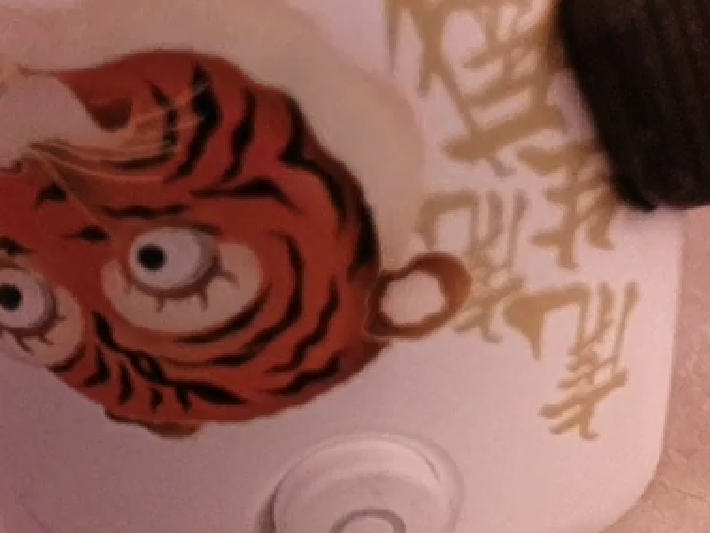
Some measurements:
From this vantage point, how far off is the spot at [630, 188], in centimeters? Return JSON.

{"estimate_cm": 4.1}

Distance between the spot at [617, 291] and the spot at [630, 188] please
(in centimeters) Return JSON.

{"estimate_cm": 0.7}

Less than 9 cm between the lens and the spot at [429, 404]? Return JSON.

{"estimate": true}

